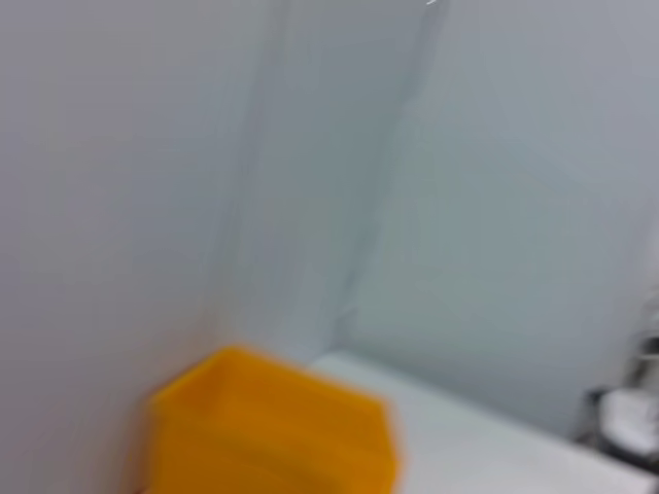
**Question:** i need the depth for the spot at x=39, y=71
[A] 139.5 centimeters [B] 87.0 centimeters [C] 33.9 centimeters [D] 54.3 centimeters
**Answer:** C

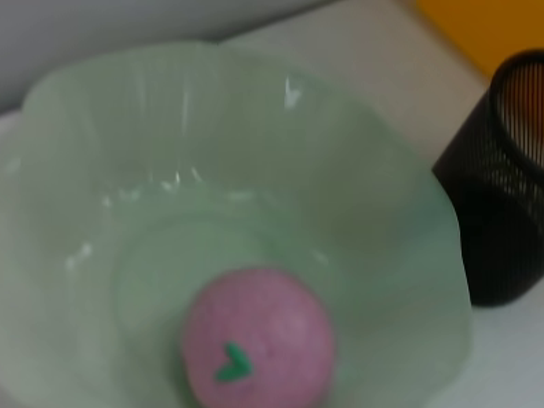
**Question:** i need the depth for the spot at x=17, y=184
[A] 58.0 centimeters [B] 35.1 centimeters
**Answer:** B

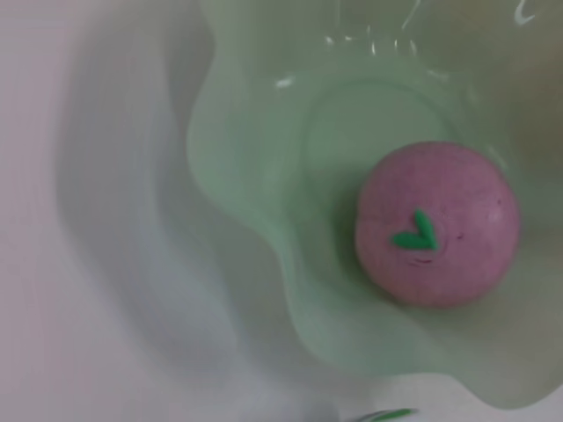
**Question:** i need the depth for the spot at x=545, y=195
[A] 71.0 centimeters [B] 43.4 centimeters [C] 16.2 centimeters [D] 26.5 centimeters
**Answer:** D

